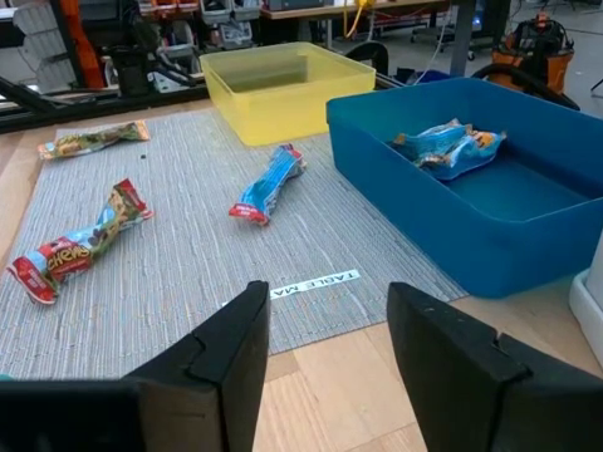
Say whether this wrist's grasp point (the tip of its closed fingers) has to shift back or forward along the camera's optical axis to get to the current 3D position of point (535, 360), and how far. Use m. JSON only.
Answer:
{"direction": "back", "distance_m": 0.044}

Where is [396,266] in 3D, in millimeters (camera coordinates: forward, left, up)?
(302, -69, -30)

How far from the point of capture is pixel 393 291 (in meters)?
0.103

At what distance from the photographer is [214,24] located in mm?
2108

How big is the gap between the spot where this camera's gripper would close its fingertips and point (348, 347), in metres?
0.144

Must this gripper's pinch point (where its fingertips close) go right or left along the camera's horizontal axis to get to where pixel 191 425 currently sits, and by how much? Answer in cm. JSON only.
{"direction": "left", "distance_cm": 2.0}

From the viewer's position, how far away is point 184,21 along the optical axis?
85.89 inches

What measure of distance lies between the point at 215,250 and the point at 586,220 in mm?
254

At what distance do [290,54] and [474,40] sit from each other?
361.8 cm

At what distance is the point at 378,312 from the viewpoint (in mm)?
265

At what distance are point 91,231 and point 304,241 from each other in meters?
0.170

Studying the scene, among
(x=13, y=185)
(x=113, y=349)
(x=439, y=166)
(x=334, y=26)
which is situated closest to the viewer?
(x=113, y=349)

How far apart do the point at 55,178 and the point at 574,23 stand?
17.995 ft

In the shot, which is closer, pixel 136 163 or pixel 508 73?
pixel 136 163

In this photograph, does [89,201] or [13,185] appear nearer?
[89,201]

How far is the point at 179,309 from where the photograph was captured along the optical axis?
0.902 ft

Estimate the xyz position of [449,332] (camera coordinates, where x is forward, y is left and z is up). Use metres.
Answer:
(0.076, -0.027, -0.020)

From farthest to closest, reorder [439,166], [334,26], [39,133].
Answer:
[334,26]
[39,133]
[439,166]

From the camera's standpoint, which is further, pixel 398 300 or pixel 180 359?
pixel 398 300

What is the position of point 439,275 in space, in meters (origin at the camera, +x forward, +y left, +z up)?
(0.292, -0.097, -0.035)

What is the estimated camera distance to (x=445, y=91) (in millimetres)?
459

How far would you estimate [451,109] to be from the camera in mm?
472

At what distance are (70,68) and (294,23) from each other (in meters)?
1.213

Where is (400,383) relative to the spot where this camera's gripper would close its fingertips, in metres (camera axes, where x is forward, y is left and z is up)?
(0.111, -0.045, -0.066)

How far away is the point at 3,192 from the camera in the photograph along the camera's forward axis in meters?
0.437

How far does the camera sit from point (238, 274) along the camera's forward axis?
303 millimetres

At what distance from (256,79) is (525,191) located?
469 mm
